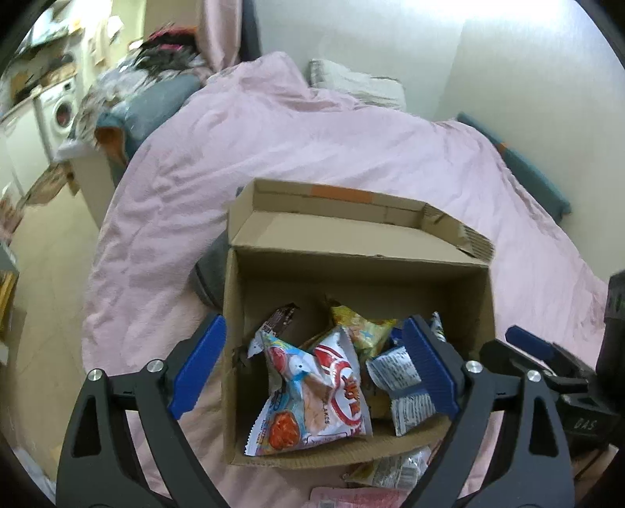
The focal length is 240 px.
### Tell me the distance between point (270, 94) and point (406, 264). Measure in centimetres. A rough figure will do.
78 centimetres

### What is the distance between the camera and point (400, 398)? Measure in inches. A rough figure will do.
8 inches

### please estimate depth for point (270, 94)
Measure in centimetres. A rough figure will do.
70 centimetres

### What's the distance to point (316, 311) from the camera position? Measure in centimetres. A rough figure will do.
28 centimetres

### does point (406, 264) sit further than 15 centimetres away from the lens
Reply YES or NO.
YES

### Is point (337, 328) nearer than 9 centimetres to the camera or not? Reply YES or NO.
NO

